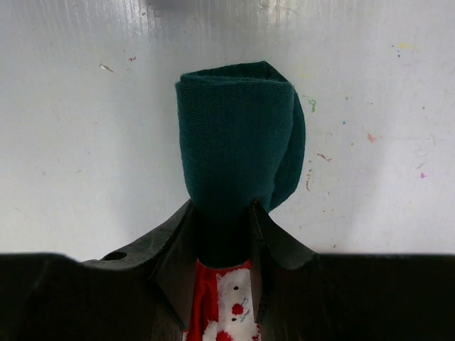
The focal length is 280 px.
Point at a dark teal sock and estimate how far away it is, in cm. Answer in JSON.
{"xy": [242, 123], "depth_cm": 11.1}
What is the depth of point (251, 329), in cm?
19.5
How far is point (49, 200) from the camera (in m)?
0.168
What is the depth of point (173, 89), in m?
0.144
